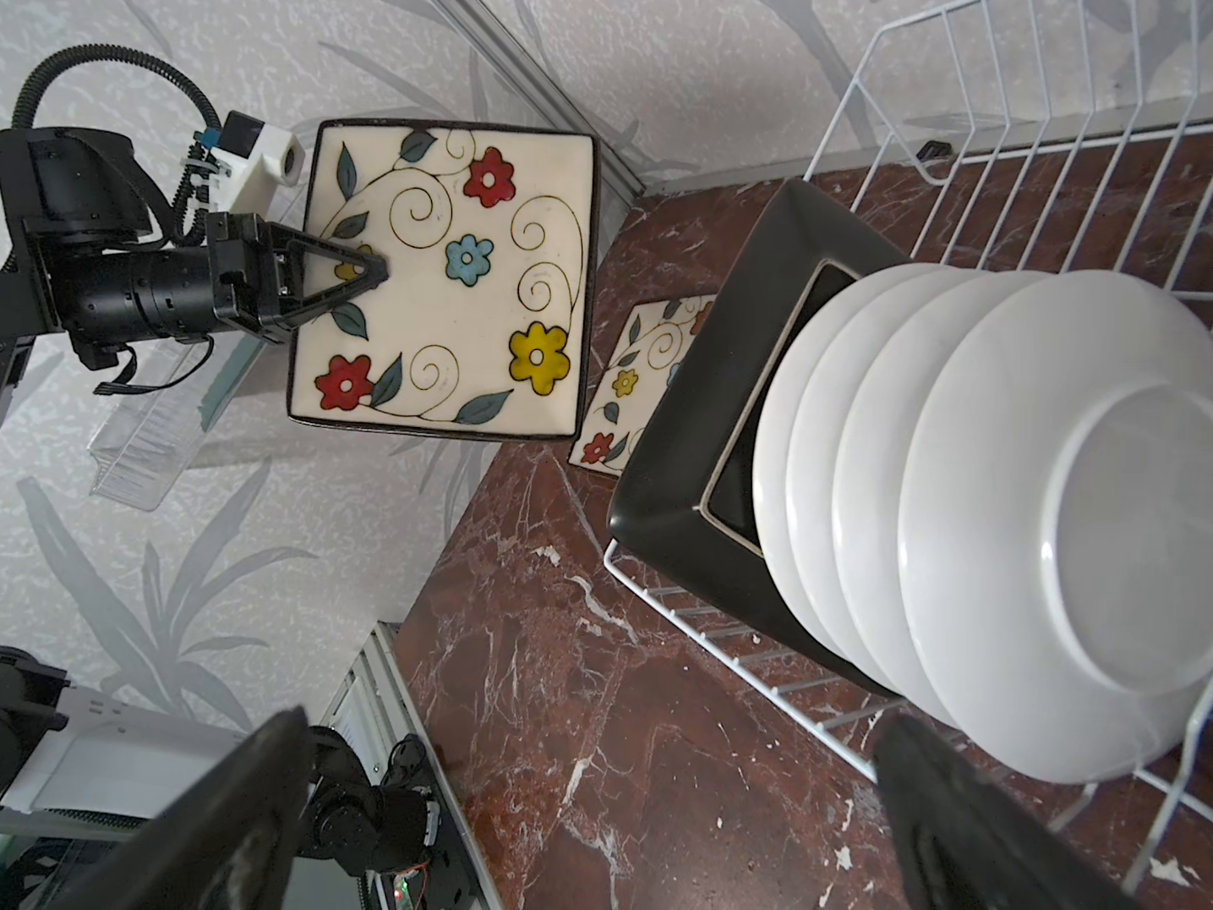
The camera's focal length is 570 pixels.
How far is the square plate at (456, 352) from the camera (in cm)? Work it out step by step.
True span ≈ 21.8 cm
Opposite edges: (432, 433), (459, 123)
Apparent span = √((459 - 432)² + (433 - 123)²) = 311 px
Distance = focal length · true span / apparent span = 570 · 21.8 / 311 = 40.0 cm
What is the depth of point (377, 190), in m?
0.42
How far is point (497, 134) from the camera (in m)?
0.43
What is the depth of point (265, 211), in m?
0.42
